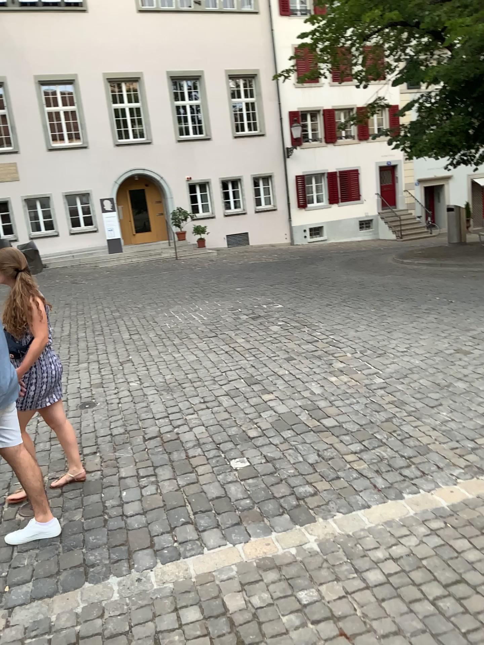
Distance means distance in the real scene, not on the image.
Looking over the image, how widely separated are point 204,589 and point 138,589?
0.33 m

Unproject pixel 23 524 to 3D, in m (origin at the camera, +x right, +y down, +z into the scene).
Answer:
(-1.37, 1.26, 3.34)

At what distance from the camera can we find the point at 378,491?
3.30 metres

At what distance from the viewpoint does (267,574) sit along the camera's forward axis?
105 inches

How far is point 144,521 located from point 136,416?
1.65 m

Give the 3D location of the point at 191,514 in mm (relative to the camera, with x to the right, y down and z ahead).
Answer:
(-310, 1169, 3250)

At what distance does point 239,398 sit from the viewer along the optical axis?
16.3ft

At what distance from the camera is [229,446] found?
13.4 feet

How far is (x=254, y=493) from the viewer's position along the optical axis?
3.41 m

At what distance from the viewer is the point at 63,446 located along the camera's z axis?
3.70 metres

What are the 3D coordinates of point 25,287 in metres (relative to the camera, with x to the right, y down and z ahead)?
(-1.35, -0.21, 3.33)

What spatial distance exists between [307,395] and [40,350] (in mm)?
2400

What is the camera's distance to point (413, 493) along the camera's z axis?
3242 mm

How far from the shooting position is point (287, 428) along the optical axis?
4285 millimetres

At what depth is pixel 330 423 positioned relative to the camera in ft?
14.1

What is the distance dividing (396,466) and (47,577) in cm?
220

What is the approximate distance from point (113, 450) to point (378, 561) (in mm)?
2241
